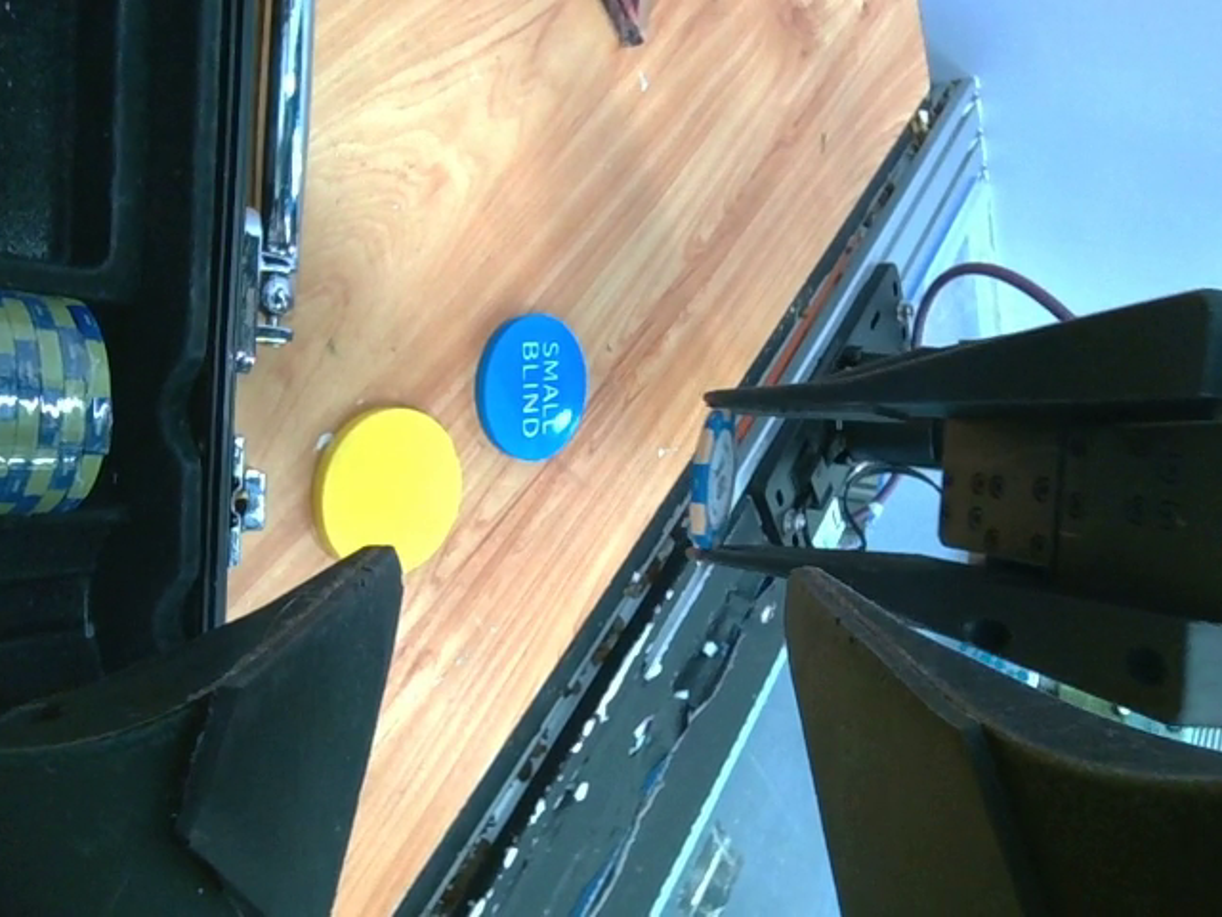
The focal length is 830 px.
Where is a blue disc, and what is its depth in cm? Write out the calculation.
Pixel: (529, 371)
Edge pixels: (531, 314), (531, 459)
Span in the image = 459 - 314 = 145 px
Real span ≈ 4.9 cm
Distance = focal length * real span / span in the image = 830 * 4.9 / 145 = 28.0 cm
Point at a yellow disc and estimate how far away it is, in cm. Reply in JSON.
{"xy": [390, 463], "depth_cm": 24.0}
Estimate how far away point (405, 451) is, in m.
0.24
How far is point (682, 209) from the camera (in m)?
0.35
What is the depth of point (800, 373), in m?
0.44
